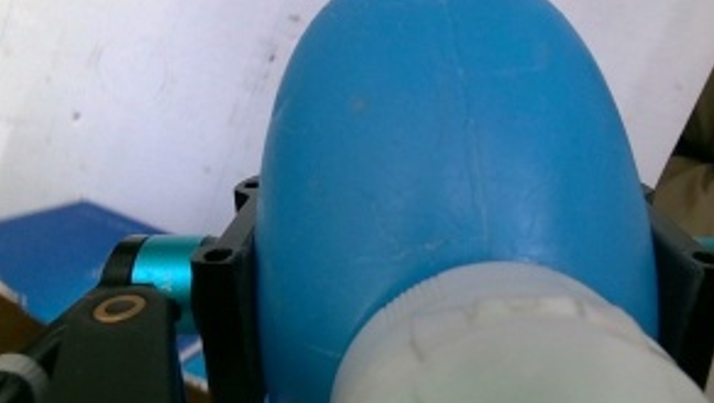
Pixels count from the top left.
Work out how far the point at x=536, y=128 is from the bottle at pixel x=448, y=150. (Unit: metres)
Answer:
0.015
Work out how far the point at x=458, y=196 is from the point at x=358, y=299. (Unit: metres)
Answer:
0.021
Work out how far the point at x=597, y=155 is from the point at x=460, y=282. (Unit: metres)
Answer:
0.035
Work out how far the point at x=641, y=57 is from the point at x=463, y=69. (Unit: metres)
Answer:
0.347
